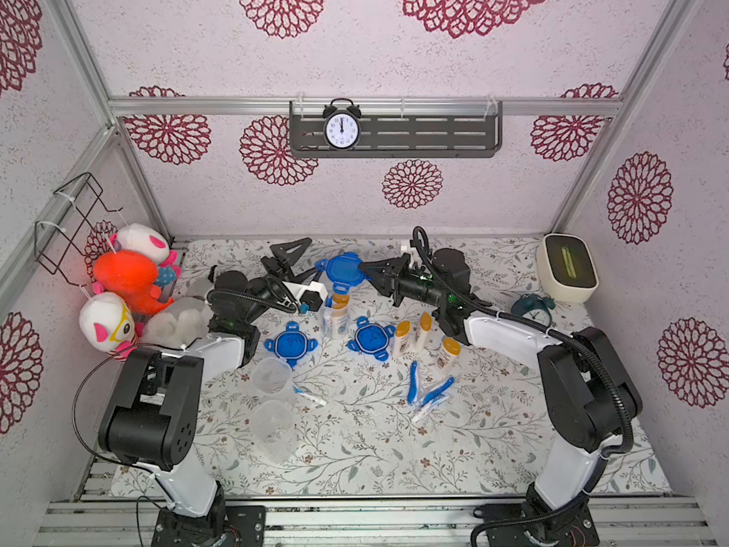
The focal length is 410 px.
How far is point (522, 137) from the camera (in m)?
1.038
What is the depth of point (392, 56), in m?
0.882
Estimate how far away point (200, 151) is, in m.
1.058
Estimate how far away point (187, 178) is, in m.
1.116
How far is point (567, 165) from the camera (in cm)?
110.4
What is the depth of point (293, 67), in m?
0.897
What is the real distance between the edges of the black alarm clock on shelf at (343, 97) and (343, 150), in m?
0.126
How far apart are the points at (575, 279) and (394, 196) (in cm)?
53.0
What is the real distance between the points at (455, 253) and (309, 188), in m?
0.554
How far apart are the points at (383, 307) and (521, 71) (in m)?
0.637
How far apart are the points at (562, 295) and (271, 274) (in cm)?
75.4
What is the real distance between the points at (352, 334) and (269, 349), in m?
0.207
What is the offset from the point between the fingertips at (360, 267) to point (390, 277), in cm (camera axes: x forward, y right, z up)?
-8.0, 5.4, -2.1
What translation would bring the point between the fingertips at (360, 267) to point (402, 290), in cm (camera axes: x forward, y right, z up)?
-6.2, 8.0, -4.6
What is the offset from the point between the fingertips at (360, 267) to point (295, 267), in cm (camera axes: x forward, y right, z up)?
-8.7, -12.6, -0.2
